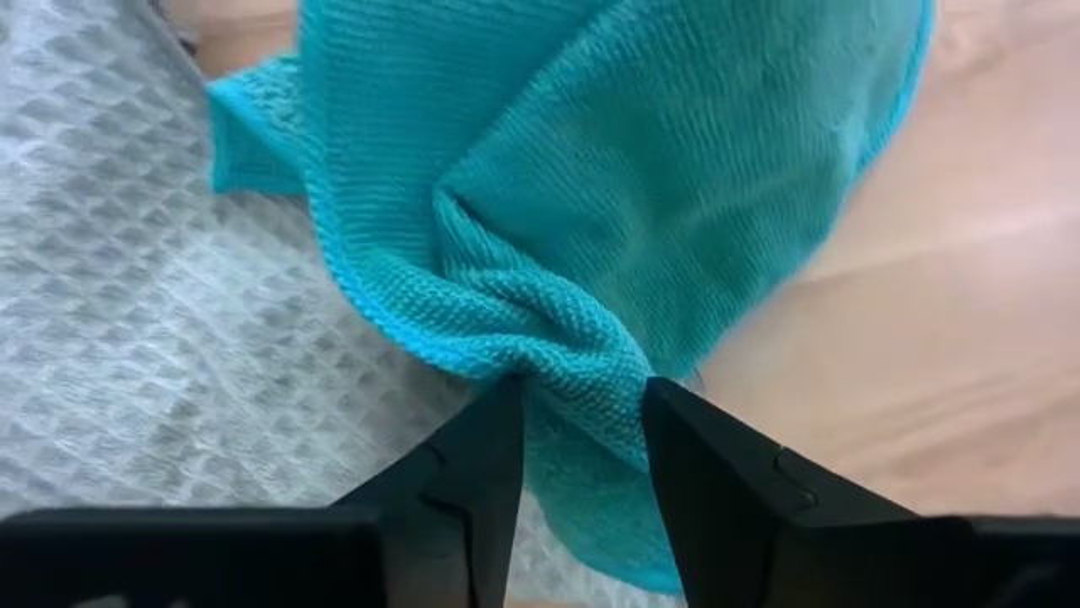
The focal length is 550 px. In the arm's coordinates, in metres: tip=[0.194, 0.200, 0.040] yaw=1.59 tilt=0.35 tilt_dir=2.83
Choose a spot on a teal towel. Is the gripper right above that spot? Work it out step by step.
Teal towel: pixel (566, 358)
Spot straight below the gripper: (594, 404)
Error right in the picture ≈ -0.006 m
Error up in the picture ≈ 0.009 m
Picture right, in the arm's axes = (cos(yaw), sin(yaw)) = (cos(1.59), sin(1.59)) = (-0.019, 1.000)
Picture up, in the arm's axes = (-sin(yaw), cos(yaw)) = (-1.000, -0.019)
Move = error right · picture right + error up · picture up = -0.006 · (-0.019, 1.000) + 0.009 · (-1.000, -0.019) = (-0.009, -0.006) m
New position = tip + move = (0.194, 0.200) + (-0.009, -0.006) = (0.185, 0.194) m
Length of the move = √((-0.009)² + (-0.006)²) = 0.011 m
Lined up (within 0.02 m)? 0.011 < 0.02, so yes
